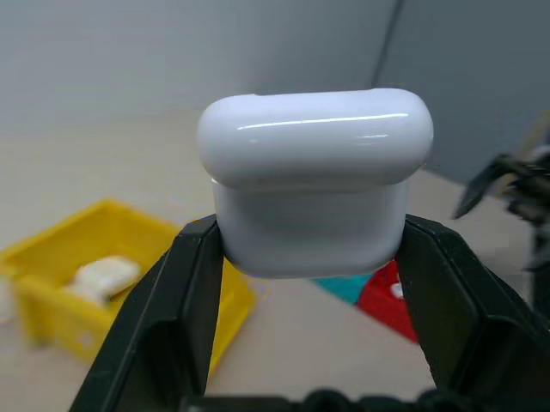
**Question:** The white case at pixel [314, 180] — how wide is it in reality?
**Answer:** roughly 4.5 centimetres

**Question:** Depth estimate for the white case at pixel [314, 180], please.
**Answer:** roughly 7.2 centimetres

